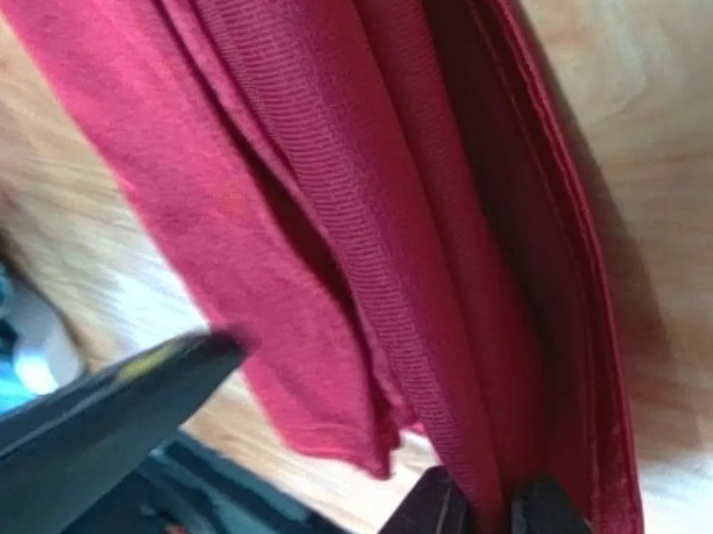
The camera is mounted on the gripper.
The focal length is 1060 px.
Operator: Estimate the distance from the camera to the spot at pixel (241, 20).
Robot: 14 centimetres
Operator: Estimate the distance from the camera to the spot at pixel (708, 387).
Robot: 14 centimetres
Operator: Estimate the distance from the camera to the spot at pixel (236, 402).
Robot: 36 centimetres
